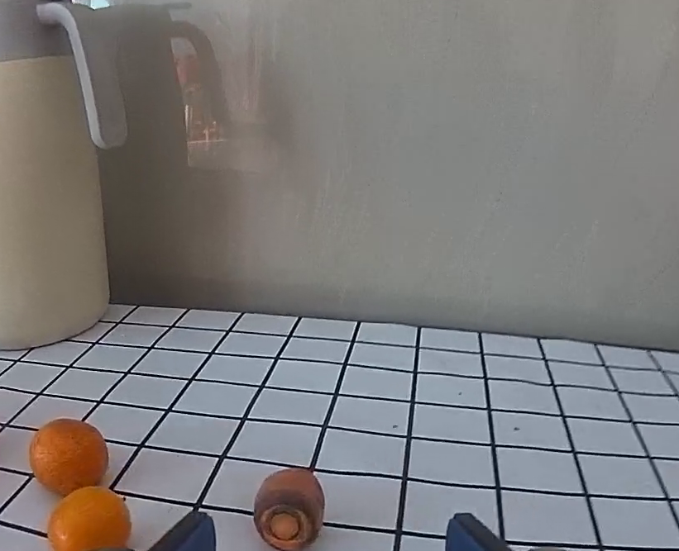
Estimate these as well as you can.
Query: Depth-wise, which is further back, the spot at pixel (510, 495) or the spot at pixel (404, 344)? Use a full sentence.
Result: Between the spot at pixel (510, 495) and the spot at pixel (404, 344), the more distant from the lens is the spot at pixel (404, 344).
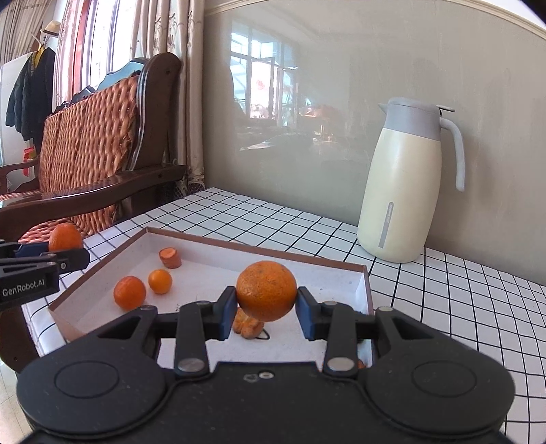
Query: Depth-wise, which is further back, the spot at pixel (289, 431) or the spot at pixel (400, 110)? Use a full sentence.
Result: Between the spot at pixel (289, 431) and the spot at pixel (400, 110), the more distant from the lens is the spot at pixel (400, 110).
